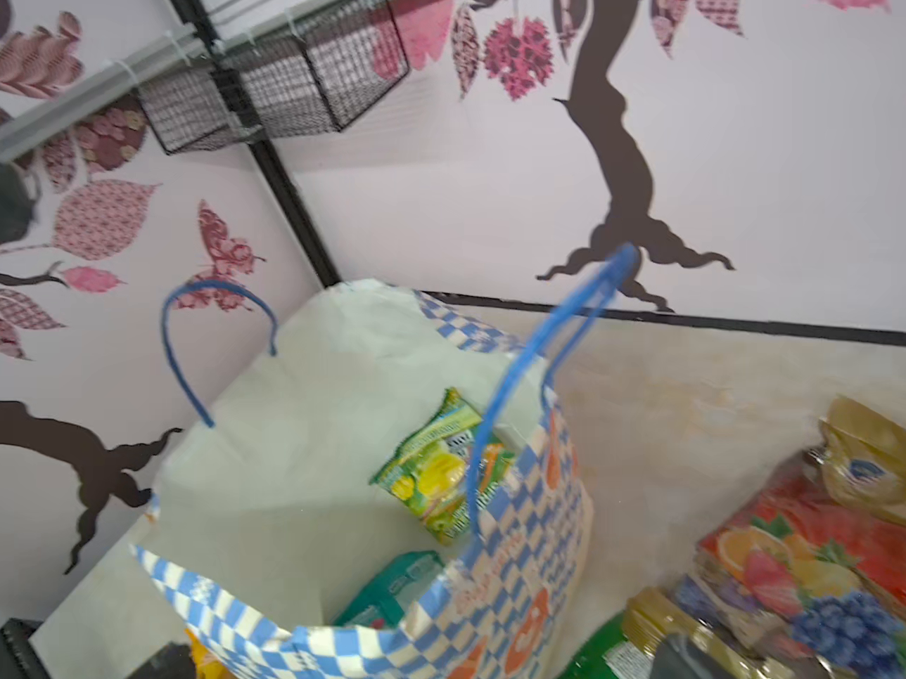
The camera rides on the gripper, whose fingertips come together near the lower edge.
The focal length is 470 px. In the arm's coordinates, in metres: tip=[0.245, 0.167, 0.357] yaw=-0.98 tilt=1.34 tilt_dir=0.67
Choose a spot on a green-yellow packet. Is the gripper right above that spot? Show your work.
Green-yellow packet: pixel (443, 468)
Where the gripper would land: below the picture
Gap right in the picture ≈ -0.068 m
Gap up in the picture ≈ 0.277 m
Picture right, in the arm's axes = (cos(yaw), sin(yaw)) = (cos(-0.98), sin(-0.98)) = (0.557, -0.830)
Picture up, in the arm's axes = (-sin(yaw), cos(yaw)) = (0.830, 0.557)
Move = gap right × picture right + gap up × picture up = -0.068 × (0.557, -0.830) + 0.277 × (0.830, 0.557) = (0.192, 0.211) m
New position = tip + move = (0.245, 0.167) + (0.192, 0.211) = (0.437, 0.378) m
Distance to move = √(0.192² + 0.211²) = 0.285 m
Lined up (within 0.02 m)? 0.285 ≥ 0.02, so no
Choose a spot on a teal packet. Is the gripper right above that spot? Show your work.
Teal packet: pixel (395, 585)
Where the gripper would land: below the picture
Gap right in the picture ≈ -0.143 m
Gap up in the picture ≈ 0.211 m
Picture right, in the arm's axes = (cos(yaw), sin(yaw)) = (cos(-0.98), sin(-0.98)) = (0.557, -0.830)
Picture up, in the arm's axes = (-sin(yaw), cos(yaw)) = (0.830, 0.557)
Move = gap right × picture right + gap up × picture up = -0.143 × (0.557, -0.830) + 0.211 × (0.830, 0.557) = (0.095, 0.236) m
New position = tip + move = (0.245, 0.167) + (0.095, 0.236) = (0.340, 0.403) m
Distance to move = √(0.095² + 0.236²) = 0.254 m
Lined up (within 0.02 m)? 0.254 ≥ 0.02, so no
